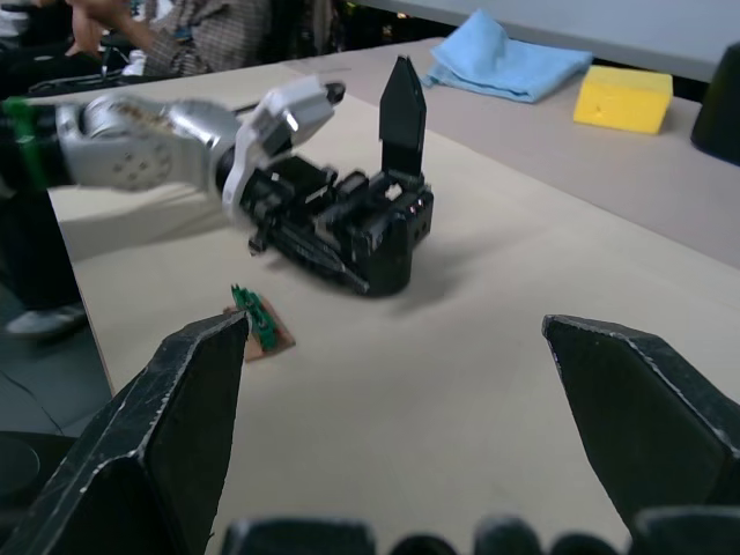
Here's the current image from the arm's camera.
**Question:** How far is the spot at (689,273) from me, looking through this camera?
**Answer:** about 30.5 centimetres

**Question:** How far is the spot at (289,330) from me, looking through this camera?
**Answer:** about 25.8 centimetres

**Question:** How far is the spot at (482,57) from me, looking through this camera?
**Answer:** about 70.3 centimetres

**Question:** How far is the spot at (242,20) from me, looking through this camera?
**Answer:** about 100.0 centimetres

